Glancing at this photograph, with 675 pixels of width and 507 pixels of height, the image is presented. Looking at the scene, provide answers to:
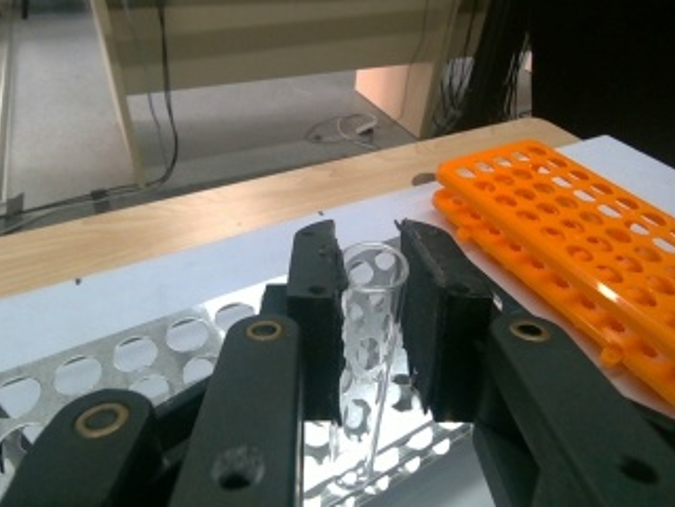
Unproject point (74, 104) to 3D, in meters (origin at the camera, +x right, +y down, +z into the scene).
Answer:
(-1.178, -0.667, 1.998)

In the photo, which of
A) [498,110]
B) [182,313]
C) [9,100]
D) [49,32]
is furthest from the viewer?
[49,32]

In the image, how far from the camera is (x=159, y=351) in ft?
0.646

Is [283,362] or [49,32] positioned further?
[49,32]

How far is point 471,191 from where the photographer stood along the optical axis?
36.3 cm

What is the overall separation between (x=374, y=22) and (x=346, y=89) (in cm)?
78.8

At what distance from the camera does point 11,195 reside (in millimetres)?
1462

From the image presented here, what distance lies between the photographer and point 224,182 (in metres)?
1.573

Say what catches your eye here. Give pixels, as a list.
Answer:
- clear glass test tube [372,317]

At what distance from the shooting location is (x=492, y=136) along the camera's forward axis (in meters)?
0.589

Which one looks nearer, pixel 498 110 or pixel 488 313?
pixel 488 313

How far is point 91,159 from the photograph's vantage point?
165.4 cm

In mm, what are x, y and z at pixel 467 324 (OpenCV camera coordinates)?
(23, 12, 81)

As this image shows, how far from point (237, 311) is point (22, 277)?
23.2 cm

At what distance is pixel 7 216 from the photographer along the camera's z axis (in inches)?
54.29

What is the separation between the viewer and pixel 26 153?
166.9 centimetres

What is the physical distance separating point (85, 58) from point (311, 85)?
1.277m

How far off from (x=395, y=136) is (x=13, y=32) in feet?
8.167
